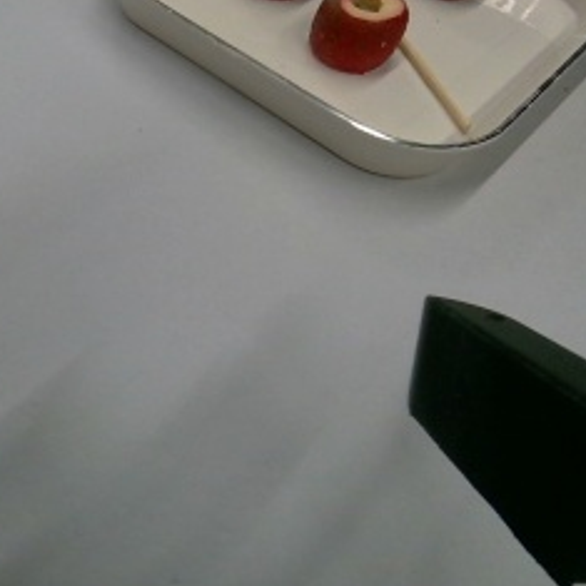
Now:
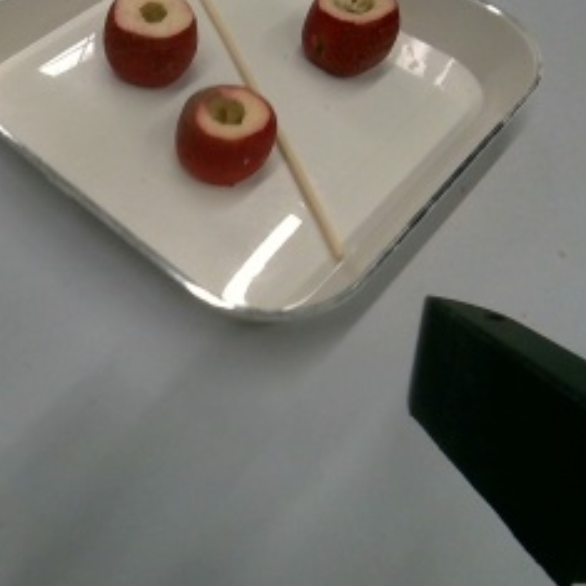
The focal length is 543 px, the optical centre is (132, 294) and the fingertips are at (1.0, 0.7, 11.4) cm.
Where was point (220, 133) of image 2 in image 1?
[362, 15]
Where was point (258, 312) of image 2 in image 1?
[404, 142]
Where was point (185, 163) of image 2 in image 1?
[320, 52]
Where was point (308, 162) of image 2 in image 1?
[430, 58]
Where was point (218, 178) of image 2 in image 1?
[352, 63]
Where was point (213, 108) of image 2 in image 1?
out of view
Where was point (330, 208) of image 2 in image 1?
[453, 91]
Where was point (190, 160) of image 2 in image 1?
[330, 45]
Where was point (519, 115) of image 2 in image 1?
out of view
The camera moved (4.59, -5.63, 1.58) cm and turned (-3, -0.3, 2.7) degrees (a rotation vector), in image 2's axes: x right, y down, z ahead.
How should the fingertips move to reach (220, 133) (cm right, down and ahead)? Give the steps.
Match in image 1: (362, 15)
Lens distortion: small
Corrected for the turn = (362, 15) rotated by (3, 0.3, -2.7) degrees = (358, -34)
Parallax in y = -34 - 133 = -167 px
Pixels from centre = -34 - 294 = -328 px
Depth = (focal length * move down - pixels from centre * move ahead) / parallax = (543 * (-5.63) - (-328) * 1.58) / (-167) = (-3057.09 - (-518.24)) / (-167) = -2538.85 / (-167) = 15.2 cm
Right of the camera = (x - centre x) * depth / focal length = (220 - 132) * 15.2 / 543 = 2.5 cm
Down from the camera = (y - centre y) * depth / focal length = (133 - 294) * 15.2 / 543 = -4.5 cm
Offset = (right, down, depth) - fingertips = (2.5, -4.5, 15.2) - (1.0, 0.7, 11.4) = (1.5, -5.2, 3.8) cm
Between the fingers? no
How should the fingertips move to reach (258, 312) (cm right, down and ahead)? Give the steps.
Match in image 1: (404, 142)
Lens distortion: small
Corrected for the turn = (404, 142) rotated by (3, 0.3, -2.7) degrees = (404, 97)
Parallax in y = 97 - 312 = -215 px
Pixels from centre = 97 - 294 = -197 px
Depth = (focal length * move down - pixels from centre * move ahead) / parallax = (543 * (-5.63) - (-197) * 1.58) / (-215) = (-3057.09 - (-311.26)) / (-215) = -2745.83 / (-215) = 12.8 cm
Right of the camera = (x - centre x) * depth / focal length = (258 - 132) * 12.8 / 543 = 3.0 cm
Down from the camera = (y - centre y) * depth / focal length = (312 - 294) * 12.8 / 543 = 0.4 cm
Offset = (right, down, depth) - fingertips = (3.0, 0.4, 12.8) - (1.0, 0.7, 11.4) = (2.0, -0.3, 1.4) cm
Between the fingers? maybe
